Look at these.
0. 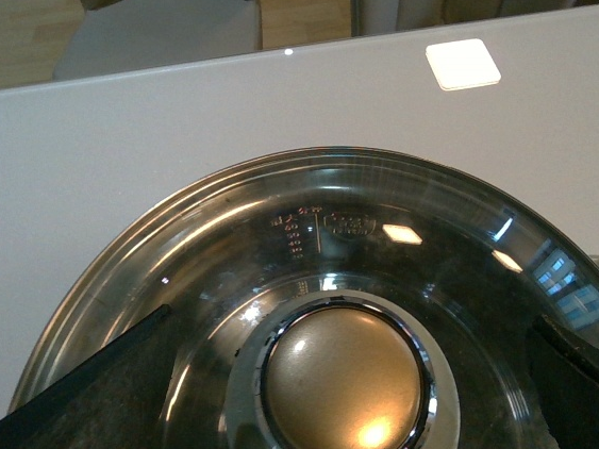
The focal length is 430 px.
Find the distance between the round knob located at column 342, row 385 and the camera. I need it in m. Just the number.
0.103
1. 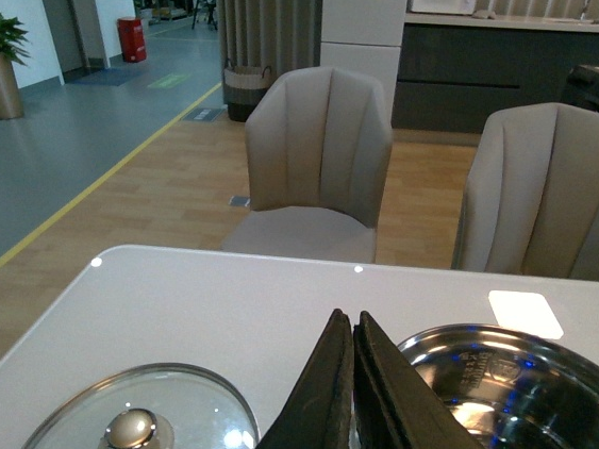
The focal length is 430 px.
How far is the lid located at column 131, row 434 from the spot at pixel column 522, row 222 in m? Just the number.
1.062
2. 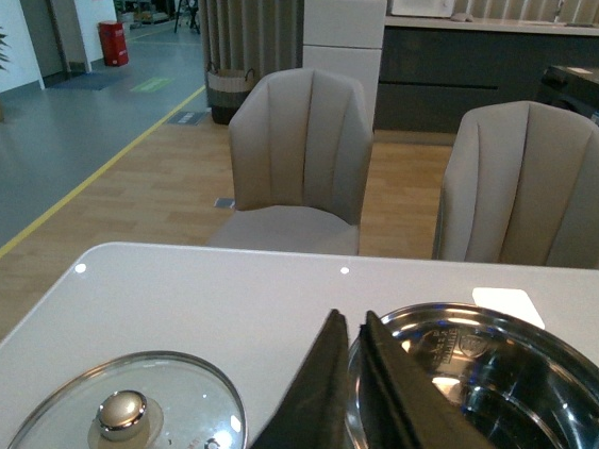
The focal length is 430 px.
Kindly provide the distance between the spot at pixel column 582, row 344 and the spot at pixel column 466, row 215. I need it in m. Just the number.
0.556
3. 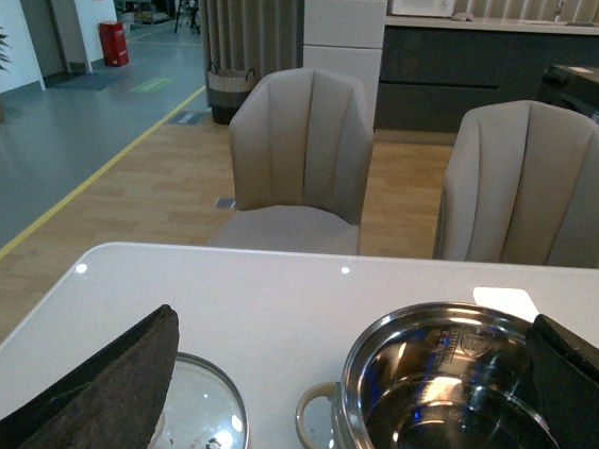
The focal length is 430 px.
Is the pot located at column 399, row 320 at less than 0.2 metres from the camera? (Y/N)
N
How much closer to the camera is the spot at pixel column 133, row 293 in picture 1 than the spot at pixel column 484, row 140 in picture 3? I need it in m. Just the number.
0.412
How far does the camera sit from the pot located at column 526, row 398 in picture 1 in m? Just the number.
0.384
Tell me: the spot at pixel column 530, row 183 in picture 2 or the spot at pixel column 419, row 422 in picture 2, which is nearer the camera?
spot at pixel column 419, row 422 in picture 2
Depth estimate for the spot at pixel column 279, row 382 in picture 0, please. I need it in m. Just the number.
0.104
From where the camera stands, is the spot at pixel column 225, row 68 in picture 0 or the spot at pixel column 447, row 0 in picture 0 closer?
spot at pixel column 225, row 68 in picture 0
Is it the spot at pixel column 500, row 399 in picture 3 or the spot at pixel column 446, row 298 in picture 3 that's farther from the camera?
spot at pixel column 446, row 298 in picture 3
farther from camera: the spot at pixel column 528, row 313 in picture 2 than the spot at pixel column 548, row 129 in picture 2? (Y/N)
N
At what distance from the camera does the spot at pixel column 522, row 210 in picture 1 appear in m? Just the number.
1.091
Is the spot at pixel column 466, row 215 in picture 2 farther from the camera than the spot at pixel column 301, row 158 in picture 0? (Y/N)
Y
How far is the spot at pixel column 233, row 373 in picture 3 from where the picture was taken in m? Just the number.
0.533
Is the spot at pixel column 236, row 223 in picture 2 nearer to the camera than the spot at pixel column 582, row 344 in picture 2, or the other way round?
spot at pixel column 582, row 344 in picture 2
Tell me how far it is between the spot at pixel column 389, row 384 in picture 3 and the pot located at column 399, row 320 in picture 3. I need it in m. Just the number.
0.064
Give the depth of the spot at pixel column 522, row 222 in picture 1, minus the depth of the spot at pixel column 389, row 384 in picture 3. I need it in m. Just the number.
0.698
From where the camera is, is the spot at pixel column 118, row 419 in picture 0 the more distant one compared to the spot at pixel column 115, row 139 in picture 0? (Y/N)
N
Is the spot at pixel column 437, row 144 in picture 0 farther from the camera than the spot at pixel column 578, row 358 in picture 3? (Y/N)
Y
